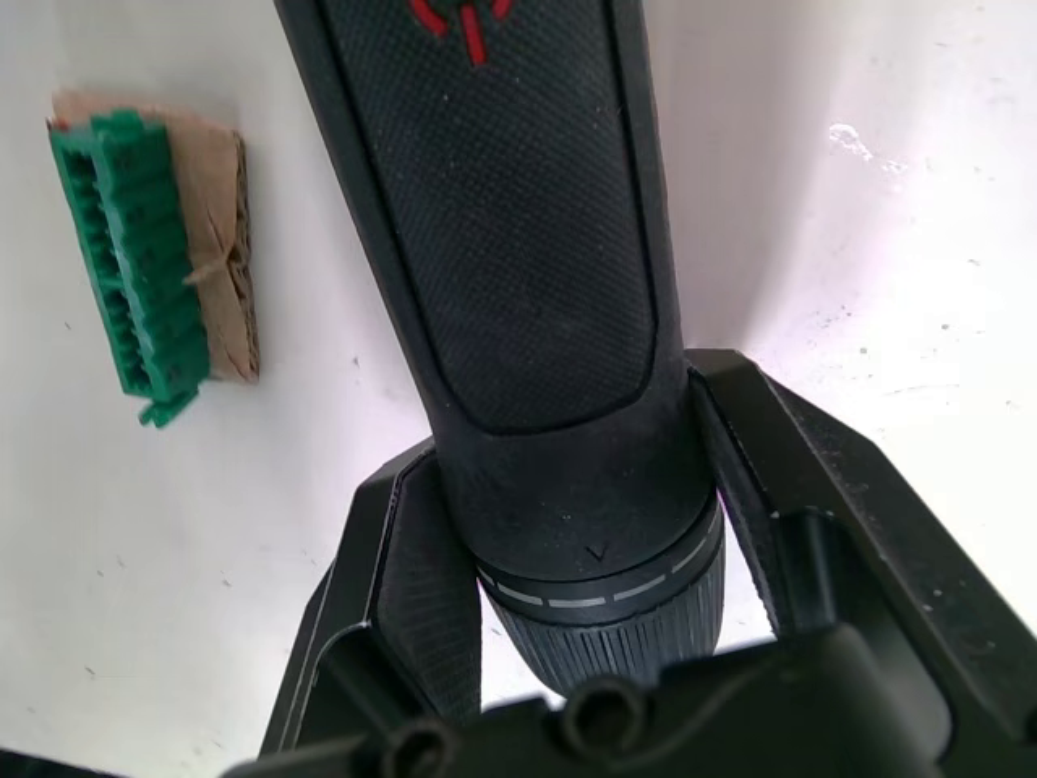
Query: How far off is the small green block at [114, 161] from whoever took this picture? (Unit: mm) Number only.
Result: 91
